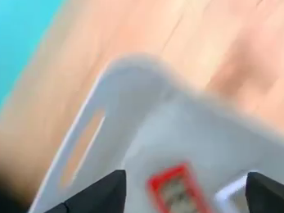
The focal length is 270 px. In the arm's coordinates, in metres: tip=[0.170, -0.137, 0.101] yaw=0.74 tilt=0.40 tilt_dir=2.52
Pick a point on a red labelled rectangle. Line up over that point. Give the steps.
Red labelled rectangle: pixel (177, 206)
Going straight down, the gripper lands at: (185, 165)
Error right in the image ≈ -0.006 m
Error up in the image ≈ -0.034 m
Image right, in the arm's axes = (cos(yaw), sin(yaw)) = (cos(0.74), sin(0.74)) = (0.738, 0.674)
Image up, in the arm's axes = (-sin(yaw), cos(yaw)) = (-0.674, 0.738)
Move = error right · image right + error up · image up = -0.006 · (0.738, 0.674) + (-0.034) · (-0.674, 0.738) = (0.018, -0.029) m
New position = tip + move = (0.170, -0.137) + (0.018, -0.029) = (0.188, -0.166) m
Distance to move = √(0.018² + (-0.029)²) = 0.034 m
Lined up already (within 0.02 m)? 0.034 ≥ 0.02, so no
